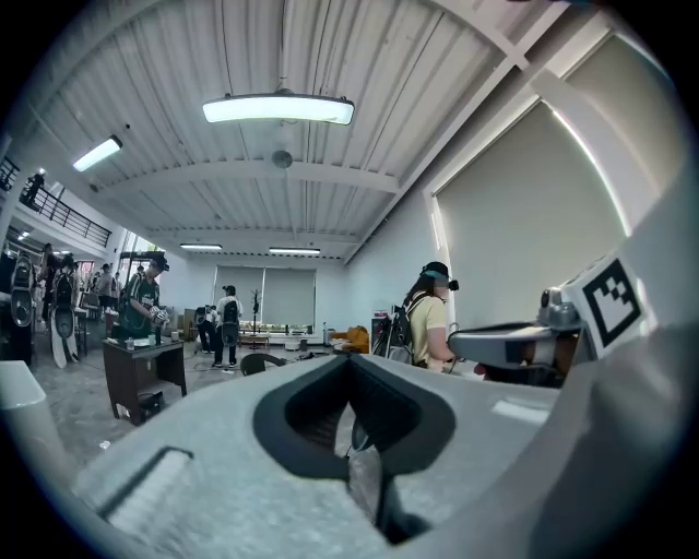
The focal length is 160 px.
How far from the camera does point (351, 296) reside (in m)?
4.656

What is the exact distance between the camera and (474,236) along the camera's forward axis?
132.1cm

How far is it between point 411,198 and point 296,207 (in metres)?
1.887

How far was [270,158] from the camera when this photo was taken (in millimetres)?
1611

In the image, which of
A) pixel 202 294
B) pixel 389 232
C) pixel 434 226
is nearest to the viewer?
pixel 434 226

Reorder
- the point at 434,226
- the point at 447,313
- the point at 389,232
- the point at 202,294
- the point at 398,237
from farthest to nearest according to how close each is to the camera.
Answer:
the point at 202,294
the point at 389,232
the point at 398,237
the point at 434,226
the point at 447,313

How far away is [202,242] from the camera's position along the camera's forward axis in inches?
126.81

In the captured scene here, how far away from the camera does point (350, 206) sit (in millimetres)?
2752

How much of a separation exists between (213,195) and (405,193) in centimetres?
303.5

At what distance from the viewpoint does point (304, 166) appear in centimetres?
174.2

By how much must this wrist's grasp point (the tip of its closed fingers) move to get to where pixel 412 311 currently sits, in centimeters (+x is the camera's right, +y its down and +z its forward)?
(34.8, 15.5, 75.5)

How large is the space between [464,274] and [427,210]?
86.0 centimetres

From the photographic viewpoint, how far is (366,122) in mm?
1275

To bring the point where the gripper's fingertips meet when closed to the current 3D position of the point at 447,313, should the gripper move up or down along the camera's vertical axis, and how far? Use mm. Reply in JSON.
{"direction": "down", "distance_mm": 357}

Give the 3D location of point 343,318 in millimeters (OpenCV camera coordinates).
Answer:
(-133, 1266, 4622)

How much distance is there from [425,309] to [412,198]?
5.982ft

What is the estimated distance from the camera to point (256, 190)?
216.3 centimetres

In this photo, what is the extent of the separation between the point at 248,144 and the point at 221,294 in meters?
3.966

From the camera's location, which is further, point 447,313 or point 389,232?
point 389,232

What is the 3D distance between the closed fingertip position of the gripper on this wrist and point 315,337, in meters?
4.848

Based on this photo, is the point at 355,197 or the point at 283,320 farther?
the point at 283,320

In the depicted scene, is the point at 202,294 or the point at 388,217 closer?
the point at 388,217

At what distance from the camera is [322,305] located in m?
4.556

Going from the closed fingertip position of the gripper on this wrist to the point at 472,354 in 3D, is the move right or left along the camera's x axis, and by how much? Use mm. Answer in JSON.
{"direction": "right", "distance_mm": 104}

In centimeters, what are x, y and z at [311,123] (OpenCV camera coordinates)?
(-35.8, -148.8, 126.9)

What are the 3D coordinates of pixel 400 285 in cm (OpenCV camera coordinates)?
(76.3, 16.5, 234.0)

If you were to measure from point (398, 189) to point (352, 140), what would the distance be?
34.48 inches
